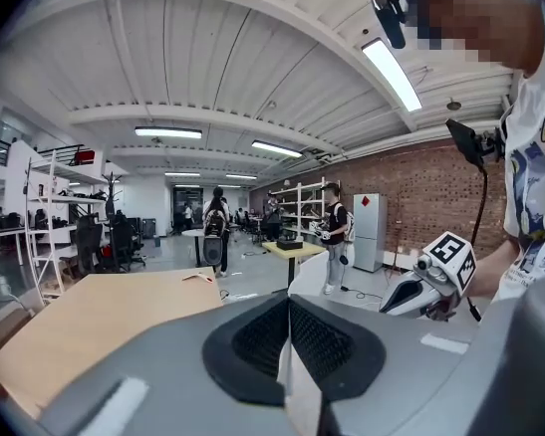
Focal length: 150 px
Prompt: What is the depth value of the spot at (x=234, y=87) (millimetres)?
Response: Looks like 1704 millimetres.

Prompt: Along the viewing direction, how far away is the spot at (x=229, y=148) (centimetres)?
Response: It's 398.7 centimetres away.

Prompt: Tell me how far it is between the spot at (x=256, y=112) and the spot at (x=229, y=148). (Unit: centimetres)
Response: I'd say 188.4 centimetres.

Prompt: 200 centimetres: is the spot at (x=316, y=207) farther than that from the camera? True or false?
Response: true

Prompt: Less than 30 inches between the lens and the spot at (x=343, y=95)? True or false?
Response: false

